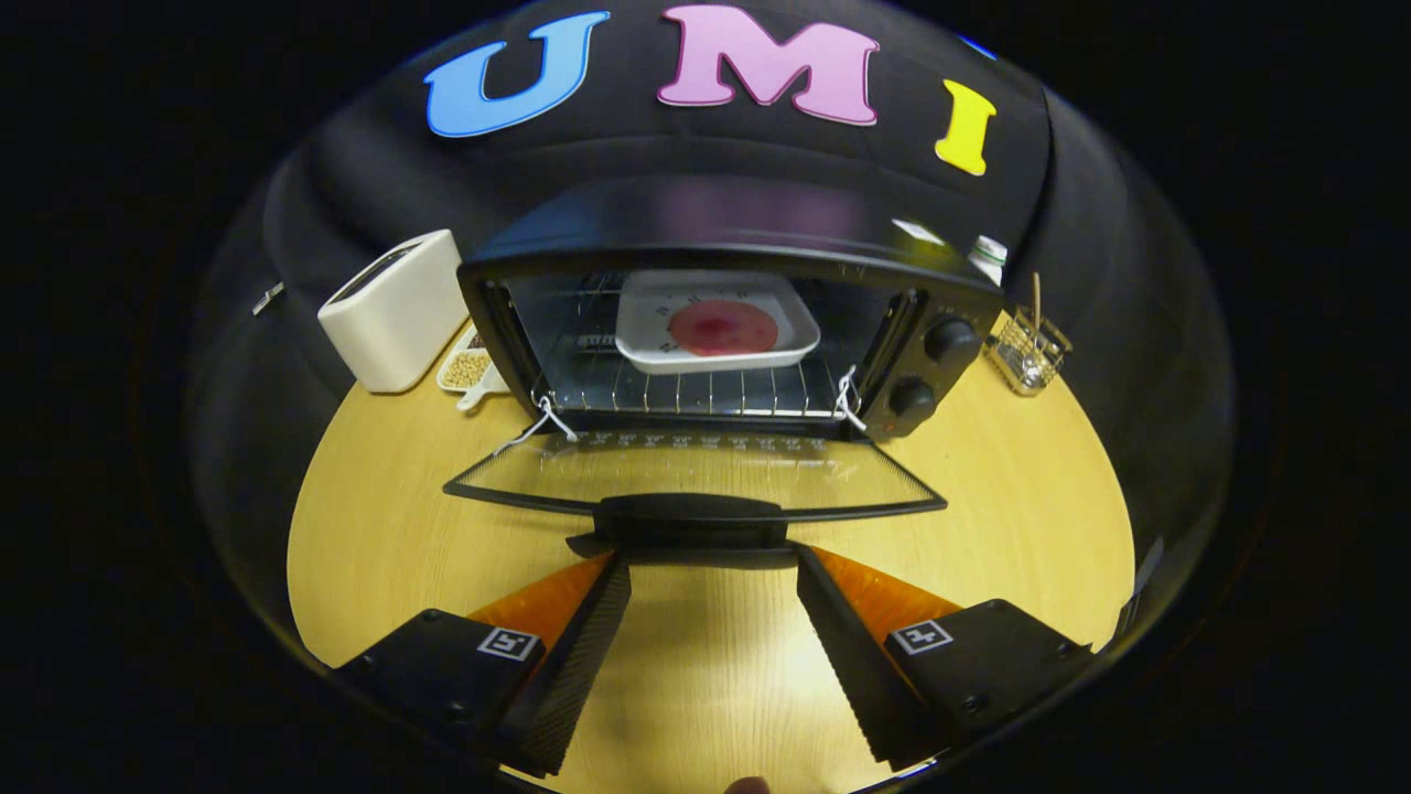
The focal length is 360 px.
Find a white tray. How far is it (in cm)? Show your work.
Location: (661, 331)
Opposite edges: (616, 323), (816, 323)
Size in pixels = 816 - 616 = 200 px
Physical size ≈ 16.3 cm
Depth = focal length * physical size / size in pixels = 360 * 16.3 / 200 = 29.3 cm
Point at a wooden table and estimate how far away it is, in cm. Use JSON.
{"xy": [993, 496], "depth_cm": 26.0}
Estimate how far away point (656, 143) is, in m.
0.41
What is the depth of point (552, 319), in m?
0.26
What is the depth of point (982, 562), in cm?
22.1
